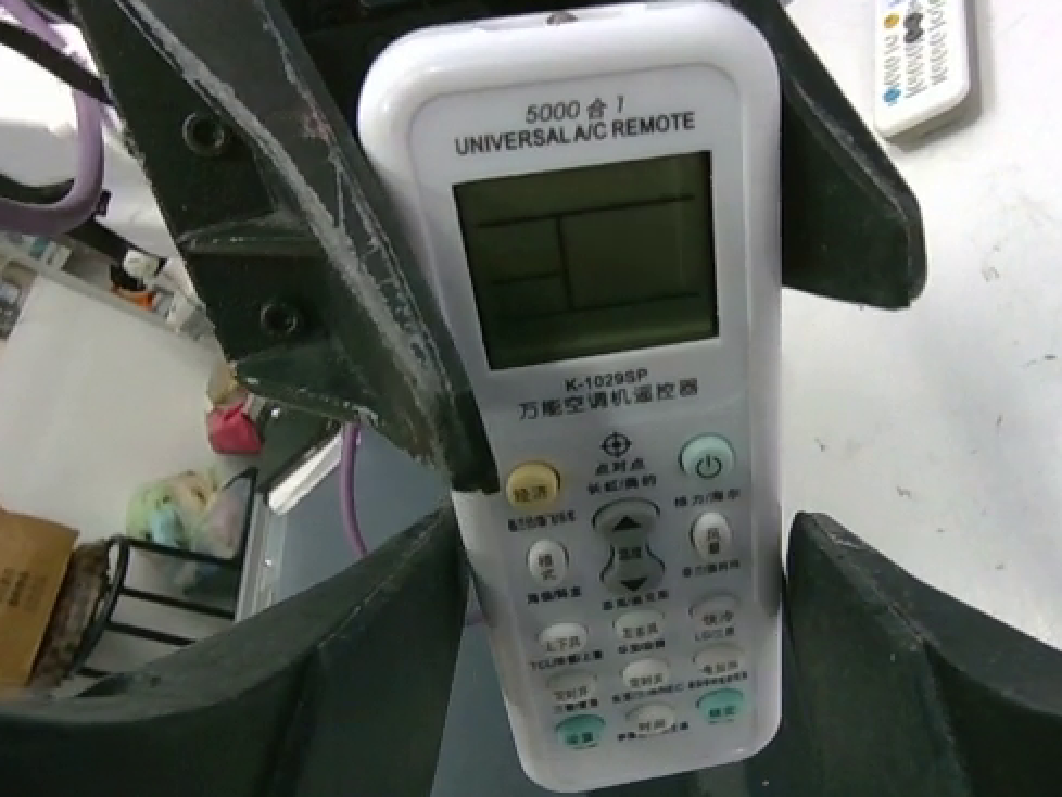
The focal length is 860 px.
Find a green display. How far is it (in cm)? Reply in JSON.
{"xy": [591, 259], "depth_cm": 10.5}
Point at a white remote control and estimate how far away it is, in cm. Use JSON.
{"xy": [576, 161], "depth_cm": 9.8}
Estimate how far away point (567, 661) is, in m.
0.137
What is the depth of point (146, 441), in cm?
243.5
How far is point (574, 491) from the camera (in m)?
0.121
